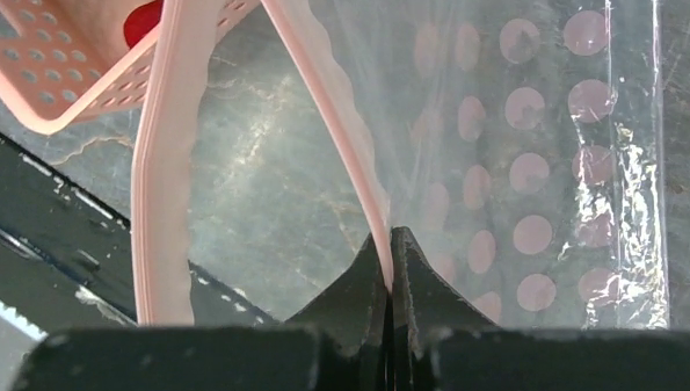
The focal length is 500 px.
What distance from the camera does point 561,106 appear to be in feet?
0.96

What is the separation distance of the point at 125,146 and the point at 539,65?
284 mm

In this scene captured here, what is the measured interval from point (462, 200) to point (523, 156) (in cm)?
4.7

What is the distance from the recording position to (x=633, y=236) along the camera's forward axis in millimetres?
299

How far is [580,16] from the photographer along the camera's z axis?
279 millimetres

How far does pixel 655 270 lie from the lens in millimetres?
301

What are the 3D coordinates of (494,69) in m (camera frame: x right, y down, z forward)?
(0.092, -0.077, 0.297)

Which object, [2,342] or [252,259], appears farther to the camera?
[2,342]

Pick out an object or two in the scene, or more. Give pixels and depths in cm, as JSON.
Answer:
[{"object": "pink slotted plastic basket", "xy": [35, 71], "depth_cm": 28.8}]

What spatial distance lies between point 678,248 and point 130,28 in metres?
0.37

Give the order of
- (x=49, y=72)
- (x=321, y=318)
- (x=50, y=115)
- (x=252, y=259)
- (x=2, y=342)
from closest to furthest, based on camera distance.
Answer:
(x=321, y=318)
(x=50, y=115)
(x=49, y=72)
(x=252, y=259)
(x=2, y=342)

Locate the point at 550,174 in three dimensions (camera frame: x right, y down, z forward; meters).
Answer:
(0.129, -0.013, 0.303)

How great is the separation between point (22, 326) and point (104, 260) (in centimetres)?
9.5

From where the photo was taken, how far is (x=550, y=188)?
0.30m

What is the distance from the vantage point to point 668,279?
0.30 m

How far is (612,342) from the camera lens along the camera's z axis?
32 mm

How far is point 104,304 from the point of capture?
15.56 inches

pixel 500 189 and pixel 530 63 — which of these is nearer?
pixel 530 63
